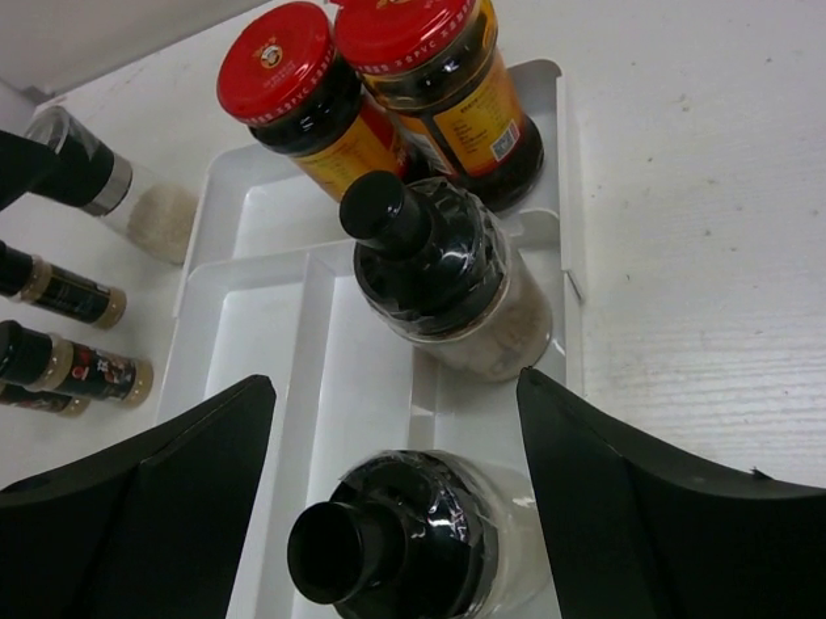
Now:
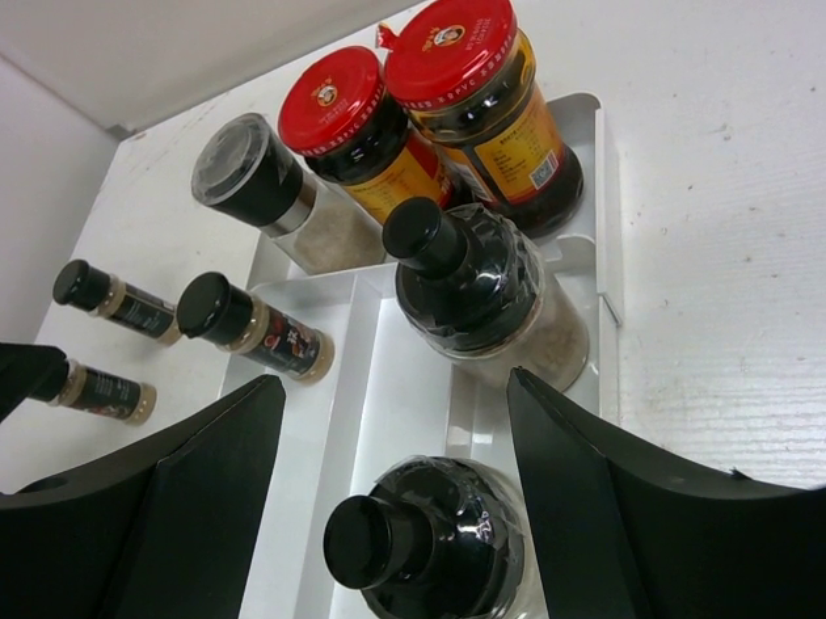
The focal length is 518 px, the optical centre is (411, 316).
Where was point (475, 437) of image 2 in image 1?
[437, 419]
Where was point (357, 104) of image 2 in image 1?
[305, 66]
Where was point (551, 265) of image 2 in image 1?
[514, 241]
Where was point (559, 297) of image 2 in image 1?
[523, 274]
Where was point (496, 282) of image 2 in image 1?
[463, 262]
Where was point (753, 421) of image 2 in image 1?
[713, 395]
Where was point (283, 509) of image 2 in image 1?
hidden
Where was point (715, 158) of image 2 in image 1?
[674, 129]
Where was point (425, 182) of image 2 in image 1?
[380, 154]
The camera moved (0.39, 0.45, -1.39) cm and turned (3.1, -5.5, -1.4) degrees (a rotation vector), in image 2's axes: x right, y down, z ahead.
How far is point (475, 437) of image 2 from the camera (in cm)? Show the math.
In image 1: (437, 419)
Lens distortion: small
Without the rotation = (437, 419) rotated by (-3.1, 5.5, 1.4) degrees = (485, 451)
Parallax in y = 451 - 437 = 14 px
Pixels from centre = 451 - 316 = 135 px
Depth = (focal length * move down - pixels from centre * move ahead) / parallax = (518 * 0.45 - 135 * (-1.39)) / 14 = (233.1 - (-187.65)) / 14 = 420.75 / 14 = 30.1 cm
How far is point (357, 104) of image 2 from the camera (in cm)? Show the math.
In image 1: (305, 66)
Lens distortion: small
Without the rotation = (305, 66) rotated by (-3.1, 5.5, 1.4) degrees = (363, 101)
Parallax in x = 363 - 357 = 6 px, too small to triangulate
Depth by eye: about 25.0 cm
